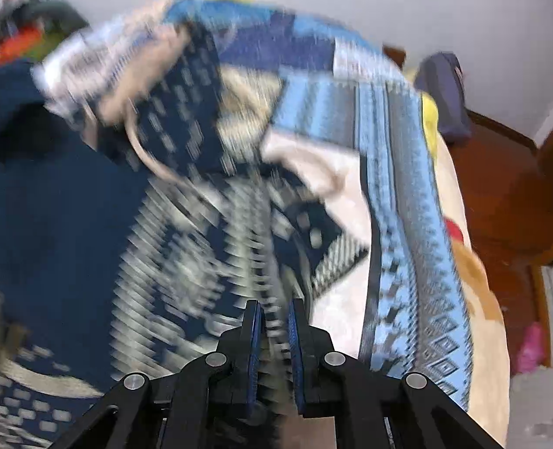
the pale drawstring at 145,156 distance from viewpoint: 197 mm
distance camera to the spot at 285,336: 123 mm
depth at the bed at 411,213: 210 mm
